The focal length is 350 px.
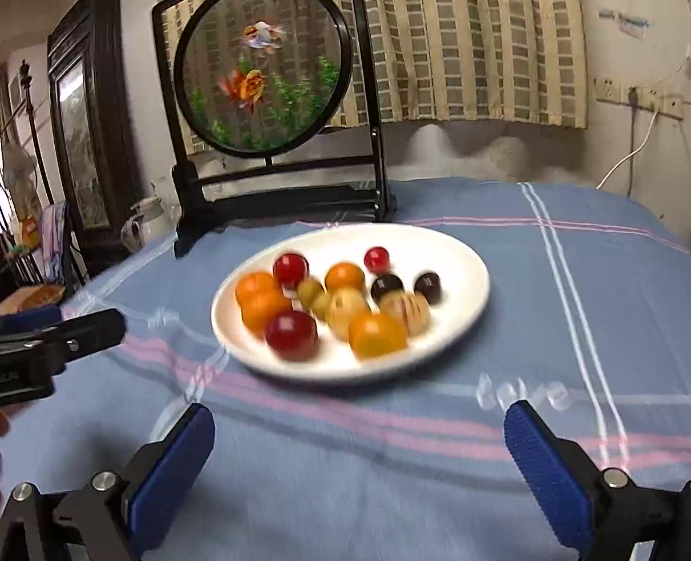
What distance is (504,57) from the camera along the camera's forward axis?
70.9 cm

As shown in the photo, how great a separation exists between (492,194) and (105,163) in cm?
157.3

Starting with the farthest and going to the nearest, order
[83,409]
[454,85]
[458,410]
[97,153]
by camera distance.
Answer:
1. [97,153]
2. [454,85]
3. [83,409]
4. [458,410]

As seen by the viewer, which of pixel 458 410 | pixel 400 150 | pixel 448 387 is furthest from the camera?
pixel 400 150

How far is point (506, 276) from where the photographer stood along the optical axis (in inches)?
12.91

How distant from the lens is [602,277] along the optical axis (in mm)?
289

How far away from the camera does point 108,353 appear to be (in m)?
0.33

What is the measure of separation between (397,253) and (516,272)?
133 millimetres

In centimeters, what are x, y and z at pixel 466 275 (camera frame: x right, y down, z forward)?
(11.2, -0.5, 31.3)

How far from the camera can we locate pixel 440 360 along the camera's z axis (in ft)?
0.83

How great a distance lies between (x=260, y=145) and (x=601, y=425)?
1.771ft

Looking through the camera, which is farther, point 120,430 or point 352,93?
point 352,93

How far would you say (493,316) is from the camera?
0.28 metres

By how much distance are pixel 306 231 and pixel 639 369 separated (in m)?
0.46

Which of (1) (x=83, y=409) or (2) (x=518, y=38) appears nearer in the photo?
(1) (x=83, y=409)

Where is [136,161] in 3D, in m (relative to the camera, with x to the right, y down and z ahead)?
(-1.043, -0.607, 1.455)

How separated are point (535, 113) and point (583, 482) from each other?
3.157 feet

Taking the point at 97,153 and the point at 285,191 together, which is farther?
the point at 97,153

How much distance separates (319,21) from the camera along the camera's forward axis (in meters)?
0.38

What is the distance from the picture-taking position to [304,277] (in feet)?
1.18

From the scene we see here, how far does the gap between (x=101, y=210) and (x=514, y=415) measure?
1.86 metres

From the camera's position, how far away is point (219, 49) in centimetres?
43.3

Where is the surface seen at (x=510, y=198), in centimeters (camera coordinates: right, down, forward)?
(25.5, -13.3, 49.6)
